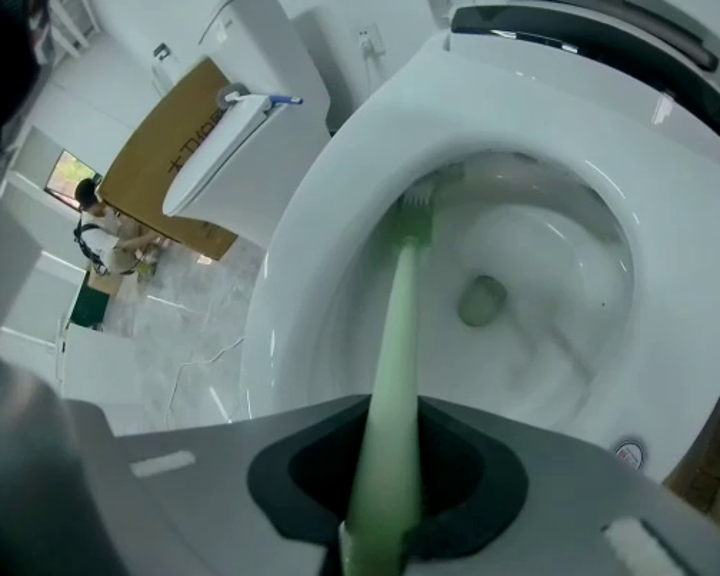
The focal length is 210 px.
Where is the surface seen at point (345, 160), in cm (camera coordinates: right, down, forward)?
(-1.5, -10.8, 17.0)

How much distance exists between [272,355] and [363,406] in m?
0.094

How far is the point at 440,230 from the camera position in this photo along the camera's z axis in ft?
1.033

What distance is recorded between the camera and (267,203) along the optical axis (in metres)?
0.618

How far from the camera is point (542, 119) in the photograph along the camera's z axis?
0.365 feet

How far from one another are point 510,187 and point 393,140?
197mm

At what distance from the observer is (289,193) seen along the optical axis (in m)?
0.645

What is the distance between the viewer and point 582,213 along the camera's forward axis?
175 mm

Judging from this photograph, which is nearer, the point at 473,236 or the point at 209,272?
the point at 473,236

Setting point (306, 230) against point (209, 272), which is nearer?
point (306, 230)

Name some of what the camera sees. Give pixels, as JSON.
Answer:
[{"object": "toilet brush", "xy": [402, 326]}]

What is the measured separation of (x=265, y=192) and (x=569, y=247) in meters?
0.712

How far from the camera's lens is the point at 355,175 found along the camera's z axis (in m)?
0.166

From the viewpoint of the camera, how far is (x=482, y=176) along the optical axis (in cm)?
25.5

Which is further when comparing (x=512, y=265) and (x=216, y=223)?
(x=216, y=223)

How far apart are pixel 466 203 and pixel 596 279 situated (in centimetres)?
21.3

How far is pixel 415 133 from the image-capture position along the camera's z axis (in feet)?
0.516

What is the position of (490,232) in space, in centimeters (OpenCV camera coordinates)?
(20.2, -8.9, 29.2)
